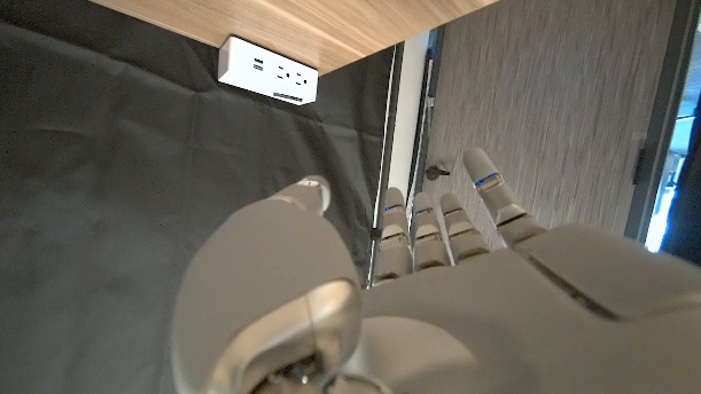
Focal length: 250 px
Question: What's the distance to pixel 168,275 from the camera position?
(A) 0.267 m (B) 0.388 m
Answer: B

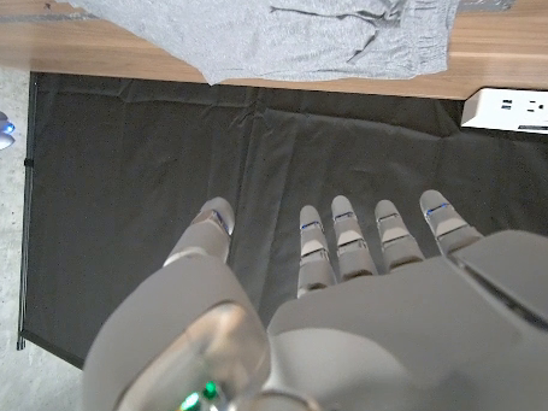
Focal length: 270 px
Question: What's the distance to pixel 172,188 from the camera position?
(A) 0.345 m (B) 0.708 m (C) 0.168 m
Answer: B

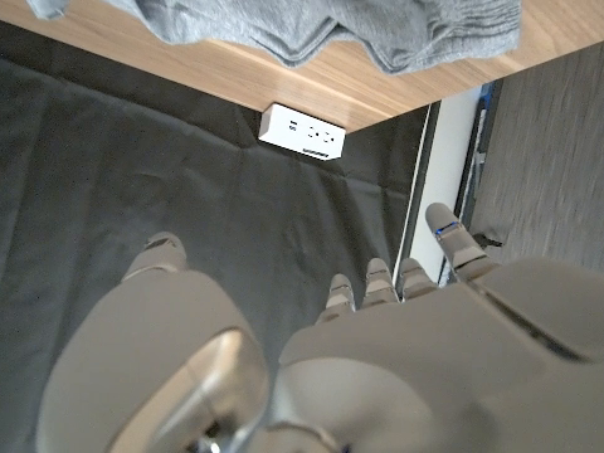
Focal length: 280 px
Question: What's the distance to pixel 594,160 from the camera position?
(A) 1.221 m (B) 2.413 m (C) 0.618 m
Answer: A

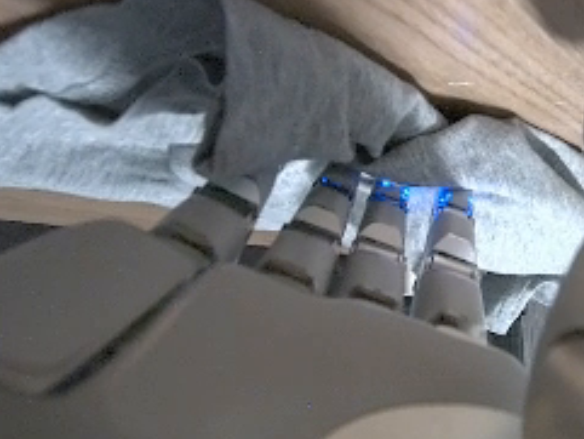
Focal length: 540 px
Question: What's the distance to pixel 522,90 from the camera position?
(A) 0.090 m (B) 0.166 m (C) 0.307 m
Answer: B

